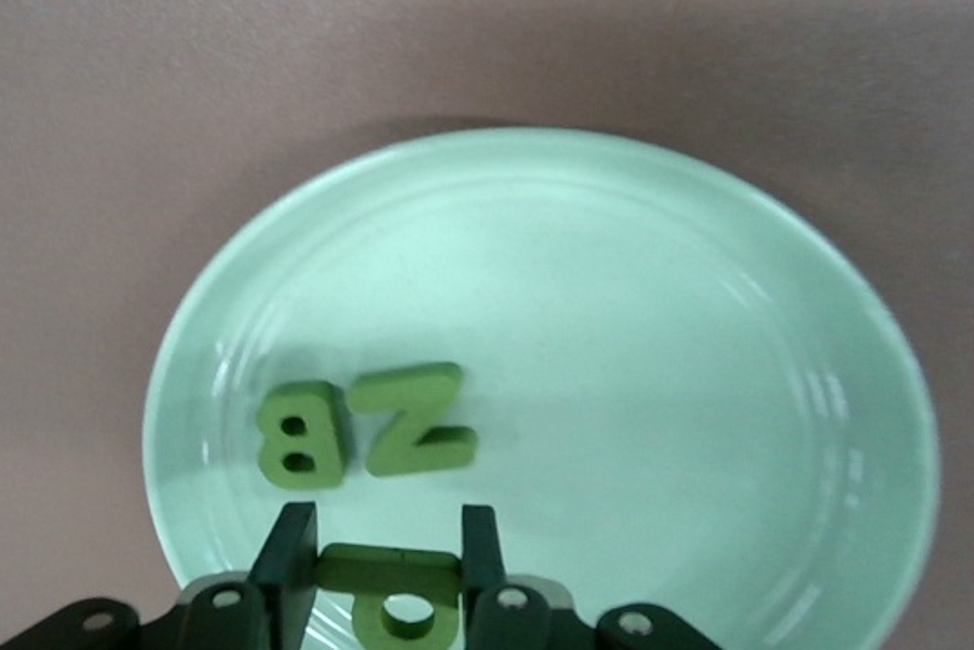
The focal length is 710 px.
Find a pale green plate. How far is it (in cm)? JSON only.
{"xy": [691, 400], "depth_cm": 18.8}
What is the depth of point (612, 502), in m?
0.20
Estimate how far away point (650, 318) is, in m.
0.18
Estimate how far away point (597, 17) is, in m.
0.16
